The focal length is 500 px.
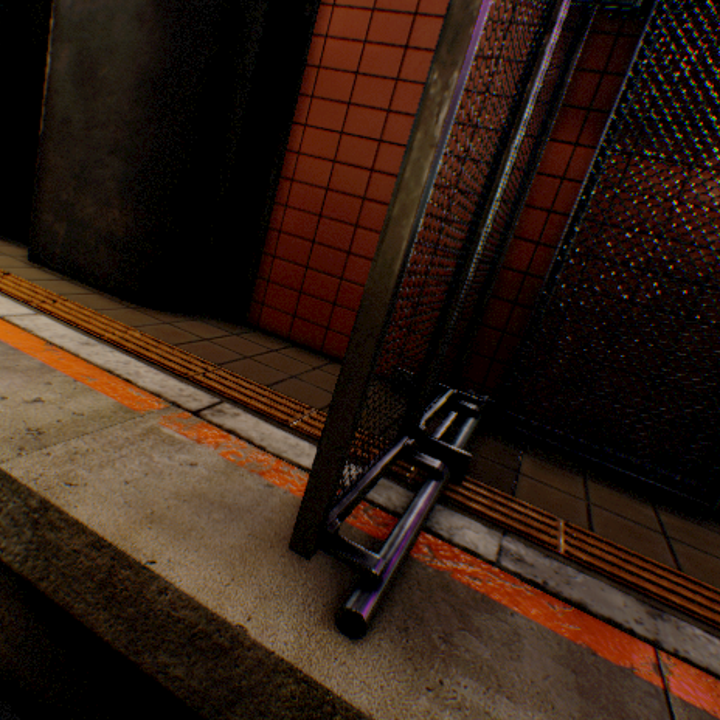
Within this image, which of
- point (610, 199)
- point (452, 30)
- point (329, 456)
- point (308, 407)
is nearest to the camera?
point (452, 30)

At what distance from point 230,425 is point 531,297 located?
2.01 m

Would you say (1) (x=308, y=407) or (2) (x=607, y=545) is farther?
(1) (x=308, y=407)

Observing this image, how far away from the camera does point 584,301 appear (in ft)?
10.1

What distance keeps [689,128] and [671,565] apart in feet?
7.19

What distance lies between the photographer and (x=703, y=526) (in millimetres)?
2738

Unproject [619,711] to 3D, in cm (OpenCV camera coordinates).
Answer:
(67, 92, 136)

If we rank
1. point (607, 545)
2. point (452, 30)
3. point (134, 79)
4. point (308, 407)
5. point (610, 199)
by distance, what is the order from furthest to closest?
1. point (134, 79)
2. point (610, 199)
3. point (308, 407)
4. point (607, 545)
5. point (452, 30)

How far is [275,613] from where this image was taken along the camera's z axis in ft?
4.22

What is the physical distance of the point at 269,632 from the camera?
48.2 inches

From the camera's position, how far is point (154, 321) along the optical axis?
3.30m

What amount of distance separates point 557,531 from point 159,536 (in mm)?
1617

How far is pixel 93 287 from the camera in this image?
12.0 ft

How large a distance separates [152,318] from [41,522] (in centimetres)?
213

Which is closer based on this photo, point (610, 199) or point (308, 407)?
point (308, 407)

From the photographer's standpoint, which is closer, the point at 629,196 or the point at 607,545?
the point at 607,545

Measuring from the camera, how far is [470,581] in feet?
5.55

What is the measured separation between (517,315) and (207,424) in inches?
80.0

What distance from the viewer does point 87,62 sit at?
338 cm

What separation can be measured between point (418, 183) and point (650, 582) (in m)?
1.81

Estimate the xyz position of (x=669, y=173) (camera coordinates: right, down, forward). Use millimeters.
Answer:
(1504, -919, 2608)

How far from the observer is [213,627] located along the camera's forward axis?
1.24 meters

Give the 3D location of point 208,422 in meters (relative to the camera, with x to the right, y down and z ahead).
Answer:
(-0.69, 0.28, 2.18)
